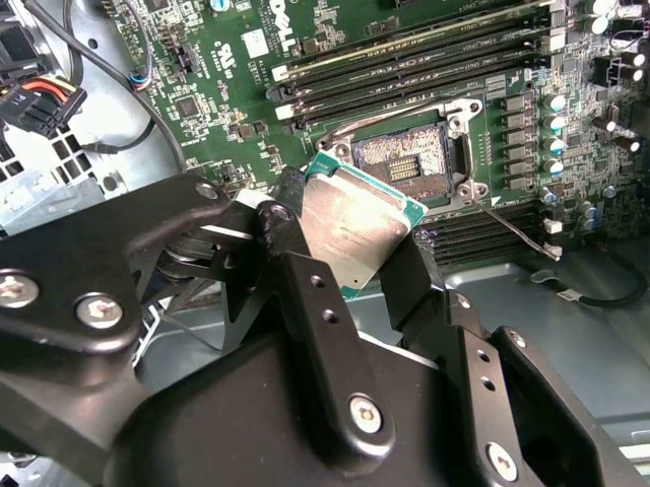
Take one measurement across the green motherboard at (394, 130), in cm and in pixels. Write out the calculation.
Real size ≈ 28.5 cm
Endpoints: (173, 130), (641, 130)
Size in the image = 641 − 173 = 468 px
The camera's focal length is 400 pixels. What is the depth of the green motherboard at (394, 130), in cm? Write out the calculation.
Depth = focal length × real size / size in the image = 400 × 28.5 / 468 = 24.4 cm
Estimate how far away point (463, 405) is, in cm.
7.8
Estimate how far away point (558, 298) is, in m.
0.260
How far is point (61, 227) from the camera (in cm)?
7.2
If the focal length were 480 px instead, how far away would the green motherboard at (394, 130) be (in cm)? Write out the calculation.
Depth = focal length × real size / size in the image = 480 × 28.5 / 468 = 29.2 cm
